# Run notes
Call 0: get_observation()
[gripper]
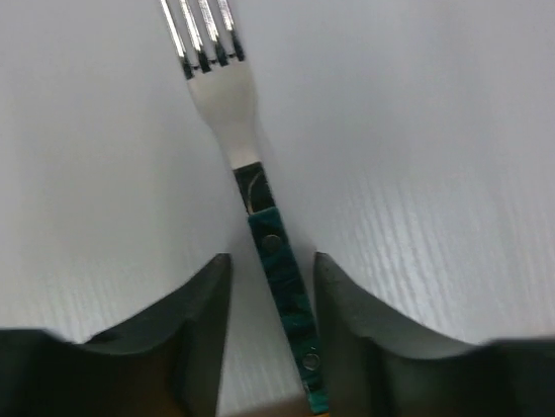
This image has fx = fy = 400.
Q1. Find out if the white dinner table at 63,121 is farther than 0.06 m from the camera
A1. Yes.

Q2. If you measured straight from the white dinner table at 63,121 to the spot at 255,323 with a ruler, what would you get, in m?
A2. 0.103 m.

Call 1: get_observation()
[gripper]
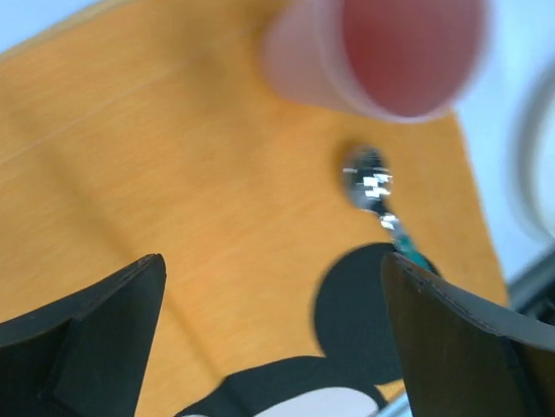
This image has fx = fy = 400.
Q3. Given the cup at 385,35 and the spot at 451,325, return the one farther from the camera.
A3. The cup at 385,35.

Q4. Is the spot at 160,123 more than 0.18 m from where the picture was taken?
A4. Yes.

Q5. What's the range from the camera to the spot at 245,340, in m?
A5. 0.317 m.

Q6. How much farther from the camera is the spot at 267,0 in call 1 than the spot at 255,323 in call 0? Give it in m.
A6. 0.122 m.

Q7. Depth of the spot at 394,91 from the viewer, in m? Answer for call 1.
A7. 0.220 m.

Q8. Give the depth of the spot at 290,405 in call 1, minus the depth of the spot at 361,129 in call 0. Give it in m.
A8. 0.201 m.

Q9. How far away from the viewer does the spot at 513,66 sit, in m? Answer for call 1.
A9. 0.356 m.

